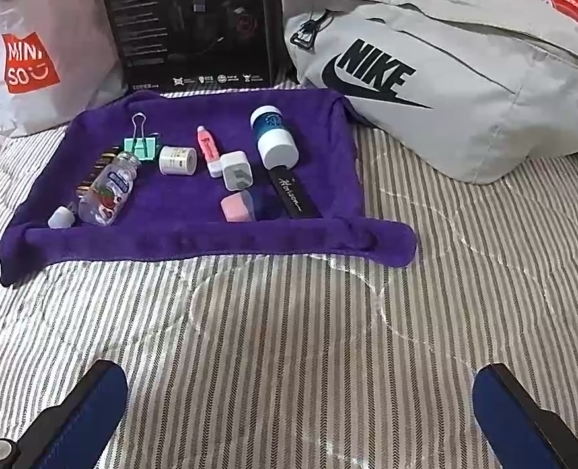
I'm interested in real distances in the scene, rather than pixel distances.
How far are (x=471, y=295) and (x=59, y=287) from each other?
36.7 centimetres

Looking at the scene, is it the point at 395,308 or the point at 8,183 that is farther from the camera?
the point at 8,183

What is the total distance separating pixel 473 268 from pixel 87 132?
463 millimetres

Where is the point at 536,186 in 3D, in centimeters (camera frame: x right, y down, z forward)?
(27.1, -5.5, 38.6)

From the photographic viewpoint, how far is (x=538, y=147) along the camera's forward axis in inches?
13.24

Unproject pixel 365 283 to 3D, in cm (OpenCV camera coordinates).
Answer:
(6.2, 3.9, 32.2)

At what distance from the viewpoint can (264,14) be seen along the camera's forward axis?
44.4cm

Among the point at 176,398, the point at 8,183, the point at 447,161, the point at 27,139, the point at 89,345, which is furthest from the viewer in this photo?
the point at 27,139

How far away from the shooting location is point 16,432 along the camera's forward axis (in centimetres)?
24.5

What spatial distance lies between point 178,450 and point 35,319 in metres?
0.188

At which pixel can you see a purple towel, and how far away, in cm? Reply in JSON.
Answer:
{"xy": [186, 241], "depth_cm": 33.0}

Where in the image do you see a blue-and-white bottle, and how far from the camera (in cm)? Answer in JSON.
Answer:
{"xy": [273, 138], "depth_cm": 38.7}

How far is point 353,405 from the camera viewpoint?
257 millimetres

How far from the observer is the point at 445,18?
326mm

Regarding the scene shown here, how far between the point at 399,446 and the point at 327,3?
44.3 cm

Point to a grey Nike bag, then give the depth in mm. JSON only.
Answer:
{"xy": [463, 62], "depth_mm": 315}

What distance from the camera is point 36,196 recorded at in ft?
1.221

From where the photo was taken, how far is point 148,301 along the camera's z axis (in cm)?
32.4

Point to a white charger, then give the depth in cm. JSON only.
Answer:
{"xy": [236, 169], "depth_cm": 37.3}

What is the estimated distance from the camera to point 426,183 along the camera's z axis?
1.291 ft

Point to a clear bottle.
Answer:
(108, 189)

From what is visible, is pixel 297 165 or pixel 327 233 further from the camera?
pixel 297 165
